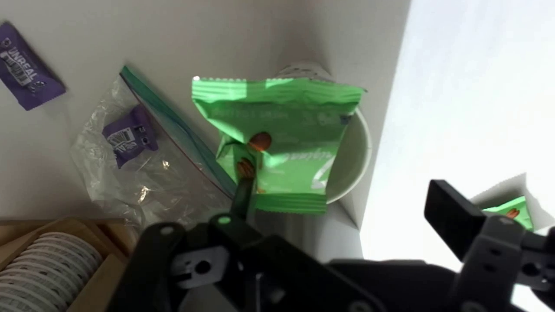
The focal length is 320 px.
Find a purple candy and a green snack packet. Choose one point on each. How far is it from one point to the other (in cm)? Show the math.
Purple candy: pixel (128, 133), depth: about 31.5 cm
Green snack packet: pixel (513, 209), depth: about 33.4 cm
Difference in the image plane: about 40.3 cm
Depth difference = 33.4 - 31.5 = 1.9 cm
Distance = sqrt(difference in the image plane^2 + depth difference^2) = sqrt(40.3^2 + 1.9^2) = 40.3 cm
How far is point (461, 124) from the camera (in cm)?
30.5
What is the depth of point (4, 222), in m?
0.415
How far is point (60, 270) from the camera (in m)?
0.337
